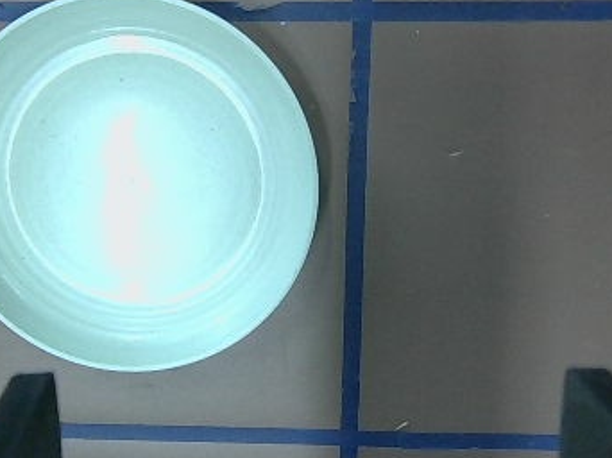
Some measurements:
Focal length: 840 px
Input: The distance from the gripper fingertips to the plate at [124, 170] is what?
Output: 11.6 in.
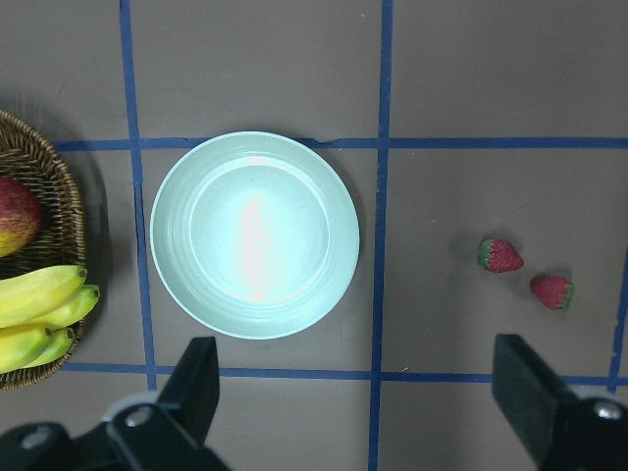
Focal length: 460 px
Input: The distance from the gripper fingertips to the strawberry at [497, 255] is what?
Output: 11.6 in.
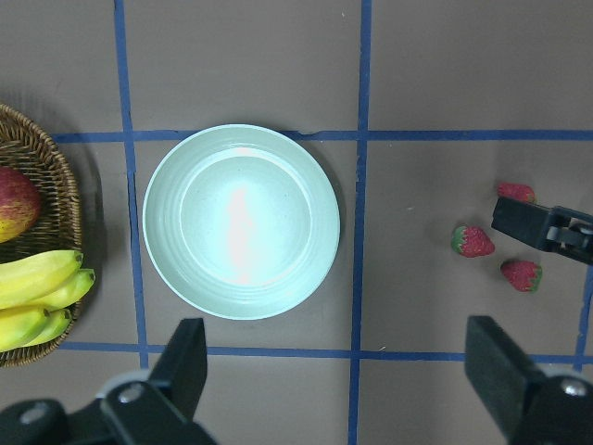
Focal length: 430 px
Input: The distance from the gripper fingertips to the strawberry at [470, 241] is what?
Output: 11.6 in.
